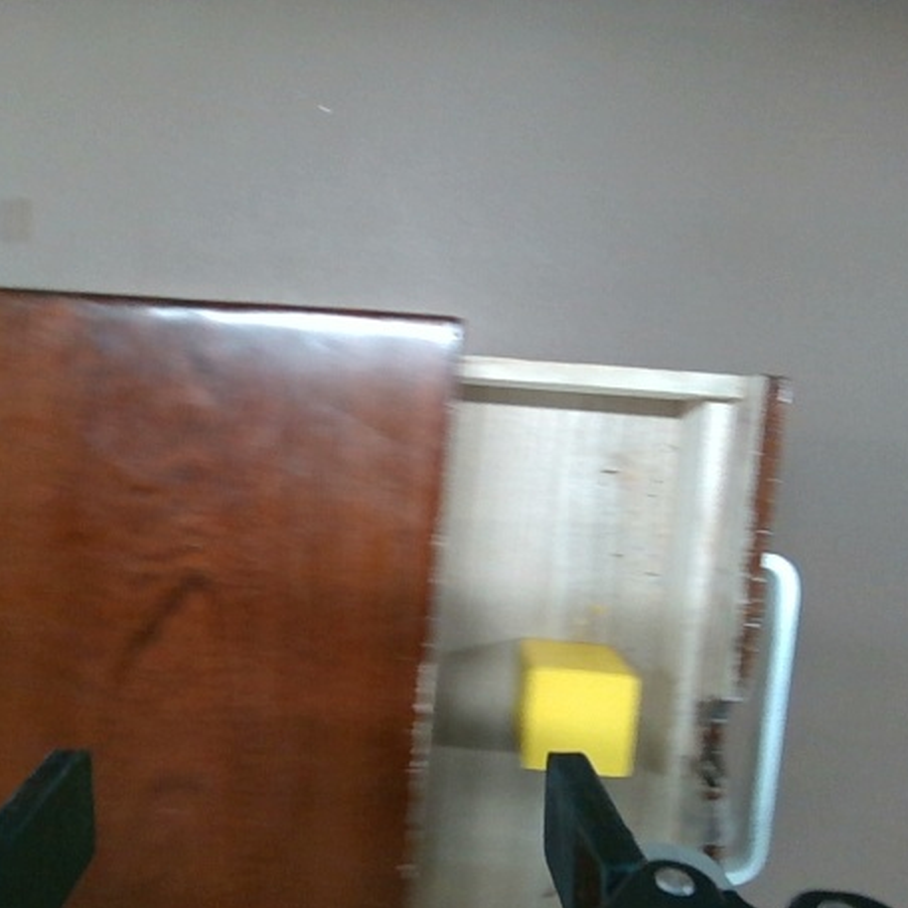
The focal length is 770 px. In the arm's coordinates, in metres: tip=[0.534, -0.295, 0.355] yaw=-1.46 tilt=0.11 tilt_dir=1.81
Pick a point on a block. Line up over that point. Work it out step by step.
Block: pixel (581, 692)
Going straight down, the gripper lands at: (384, 597)
Offset right in the image ≈ 0.086 m
Offset up in the image ≈ -0.053 m
Image right, in the arm's axes = (cos(yaw), sin(yaw)) = (cos(-1.46), sin(-1.46)) = (0.111, -0.994)
Image up, in the arm's axes = (-sin(yaw), cos(yaw)) = (0.994, 0.111)
Move = offset right × image right + offset up × image up = 0.086 × (0.111, -0.994) + (-0.053) × (0.994, 0.111) = (-0.043, -0.091) m
New position = tip + move = (0.534, -0.295) + (-0.043, -0.091) = (0.491, -0.386) m
Length of the move = √((-0.043)² + (-0.091)²) = 0.101 m
Lined up before moving (within 0.02 m)? 0.101 ≥ 0.02, so no
